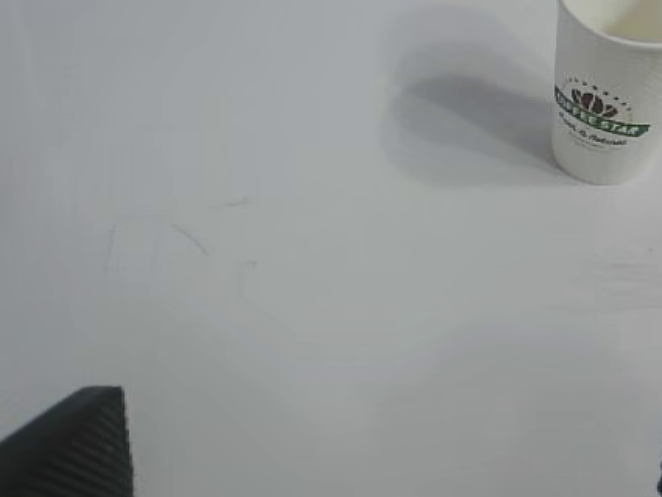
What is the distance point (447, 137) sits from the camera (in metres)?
0.502

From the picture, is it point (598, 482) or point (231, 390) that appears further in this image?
point (231, 390)

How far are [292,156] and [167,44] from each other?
14.1 cm

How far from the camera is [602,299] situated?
0.425 meters

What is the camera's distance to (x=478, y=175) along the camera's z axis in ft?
1.582

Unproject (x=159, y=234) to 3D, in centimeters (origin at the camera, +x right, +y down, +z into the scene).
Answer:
(-9.9, -0.8, 47.9)

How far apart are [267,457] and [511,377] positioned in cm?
12.8

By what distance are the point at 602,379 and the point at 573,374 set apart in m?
0.014

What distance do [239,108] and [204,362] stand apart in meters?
0.183

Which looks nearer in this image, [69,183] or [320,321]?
[320,321]

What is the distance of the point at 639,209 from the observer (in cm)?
45.6

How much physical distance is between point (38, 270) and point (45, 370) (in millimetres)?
65

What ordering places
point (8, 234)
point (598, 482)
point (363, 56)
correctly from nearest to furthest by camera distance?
point (598, 482), point (8, 234), point (363, 56)

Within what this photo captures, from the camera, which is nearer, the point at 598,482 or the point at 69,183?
the point at 598,482

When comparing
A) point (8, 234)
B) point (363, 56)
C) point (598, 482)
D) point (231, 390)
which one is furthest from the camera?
point (363, 56)

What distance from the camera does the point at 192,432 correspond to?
406mm

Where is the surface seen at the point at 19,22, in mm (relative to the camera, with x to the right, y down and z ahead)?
(-220, -161, 601)

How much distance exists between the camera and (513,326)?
421 mm

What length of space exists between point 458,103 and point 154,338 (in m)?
0.239

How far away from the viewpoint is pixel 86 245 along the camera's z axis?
0.480 m

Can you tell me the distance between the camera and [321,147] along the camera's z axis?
19.97 inches

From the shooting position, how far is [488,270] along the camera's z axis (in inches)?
17.43

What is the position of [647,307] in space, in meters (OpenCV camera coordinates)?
(0.169, 0.032, 0.419)
